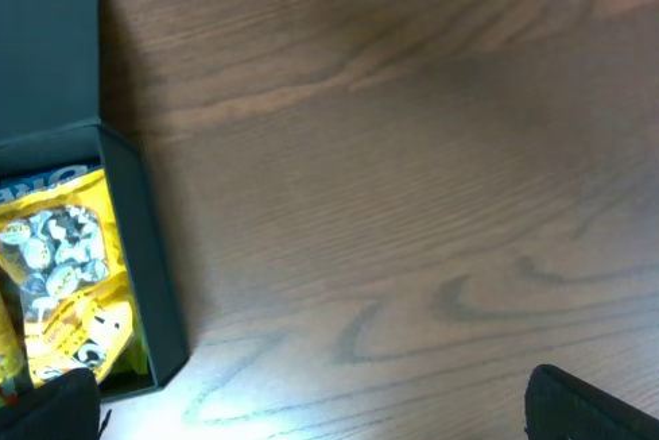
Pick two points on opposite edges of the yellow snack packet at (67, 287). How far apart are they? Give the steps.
Physical span ≈ 14.0 cm
Opposite edges: (35, 193), (100, 380)
Span in the image = sqrt((100 - 35)^2 + (380 - 193)^2) = 198 px
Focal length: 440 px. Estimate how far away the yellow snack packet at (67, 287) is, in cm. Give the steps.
Distance = focal length * physical span / span in the image = 440 * 14.0 / 198 = 31.1 cm
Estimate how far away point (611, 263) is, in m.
0.379
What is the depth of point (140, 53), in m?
0.370
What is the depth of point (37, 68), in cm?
31.4
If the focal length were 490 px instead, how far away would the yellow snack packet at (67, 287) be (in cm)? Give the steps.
Distance = focal length * physical span / span in the image = 490 * 14.0 / 198 = 34.6 cm
